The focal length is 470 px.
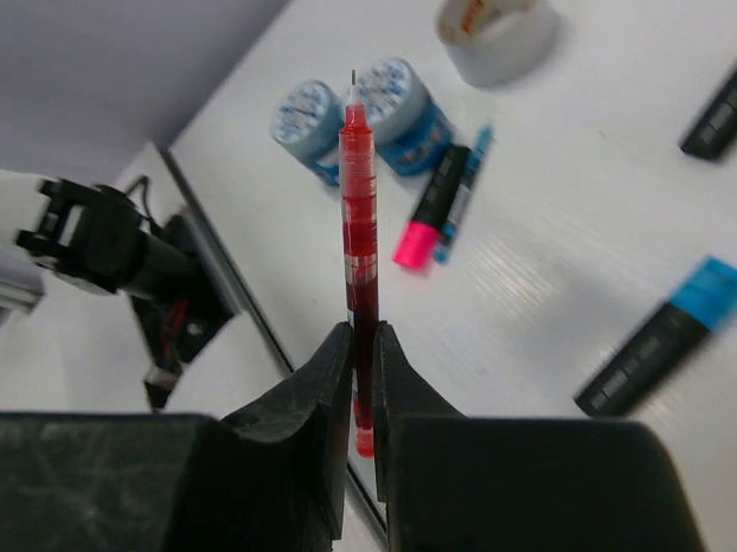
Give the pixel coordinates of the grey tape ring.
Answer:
(497, 34)

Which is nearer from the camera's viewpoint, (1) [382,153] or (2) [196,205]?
(1) [382,153]

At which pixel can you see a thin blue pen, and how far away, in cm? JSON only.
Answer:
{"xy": [472, 181], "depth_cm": 34.8}

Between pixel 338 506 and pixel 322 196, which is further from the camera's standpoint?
pixel 322 196

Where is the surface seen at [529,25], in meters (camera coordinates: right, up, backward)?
(0.117, 0.183, -0.332)

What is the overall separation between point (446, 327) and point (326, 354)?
8.54 inches

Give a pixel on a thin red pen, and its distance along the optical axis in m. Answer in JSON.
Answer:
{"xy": [359, 196], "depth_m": 0.123}

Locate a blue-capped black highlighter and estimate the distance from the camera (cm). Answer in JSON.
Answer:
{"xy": [660, 339], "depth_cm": 23.2}

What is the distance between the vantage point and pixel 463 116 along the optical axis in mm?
380

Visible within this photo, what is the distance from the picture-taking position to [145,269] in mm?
444

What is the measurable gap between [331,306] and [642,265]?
227mm

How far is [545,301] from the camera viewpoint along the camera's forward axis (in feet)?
0.94

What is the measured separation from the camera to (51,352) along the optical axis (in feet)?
2.04

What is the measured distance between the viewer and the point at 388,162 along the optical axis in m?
0.38

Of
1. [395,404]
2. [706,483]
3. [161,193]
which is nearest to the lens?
[395,404]

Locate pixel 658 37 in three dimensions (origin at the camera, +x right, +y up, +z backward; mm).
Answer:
(199, 164, -309)

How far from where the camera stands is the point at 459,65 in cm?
37.7

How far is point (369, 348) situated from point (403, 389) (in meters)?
0.04

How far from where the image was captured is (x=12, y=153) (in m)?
0.61

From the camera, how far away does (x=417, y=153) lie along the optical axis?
0.36 meters

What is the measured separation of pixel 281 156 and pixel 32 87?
13.55 inches
